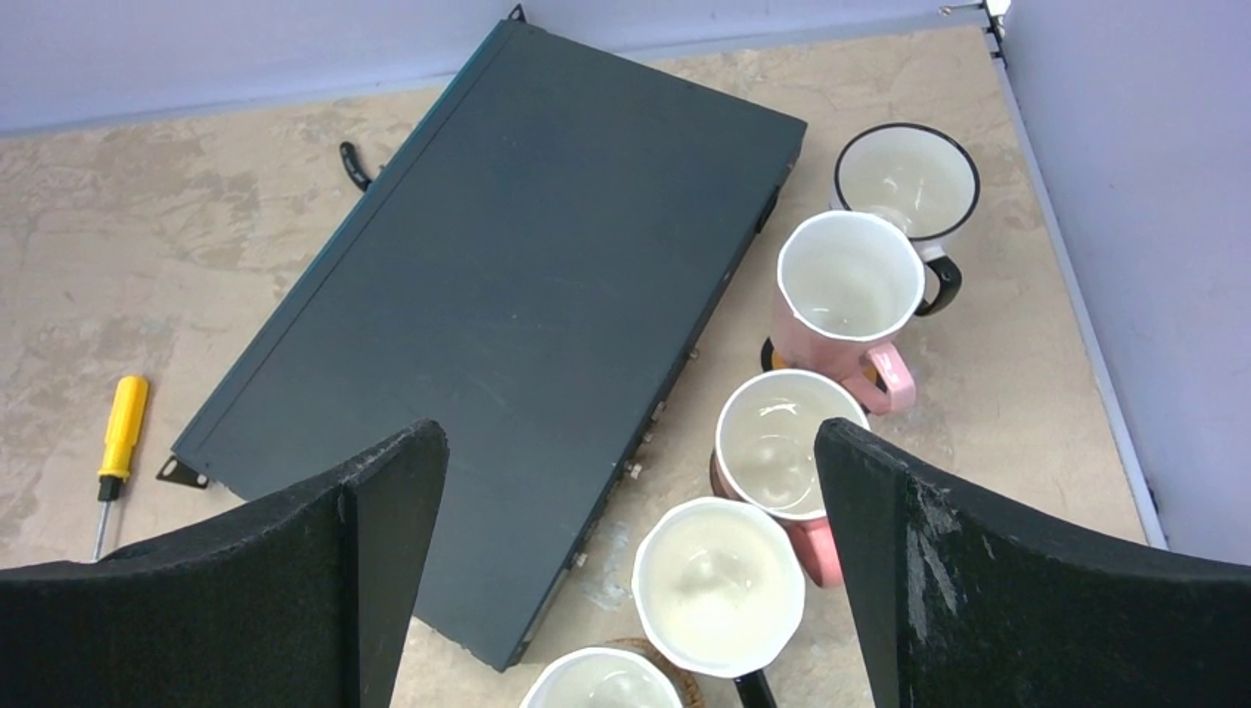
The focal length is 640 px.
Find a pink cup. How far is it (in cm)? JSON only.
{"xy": [848, 294], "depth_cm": 40.5}
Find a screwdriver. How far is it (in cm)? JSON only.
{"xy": [132, 387], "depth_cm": 50.2}
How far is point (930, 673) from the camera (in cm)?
9.3
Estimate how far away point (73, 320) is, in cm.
54.8
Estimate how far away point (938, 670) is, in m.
0.090
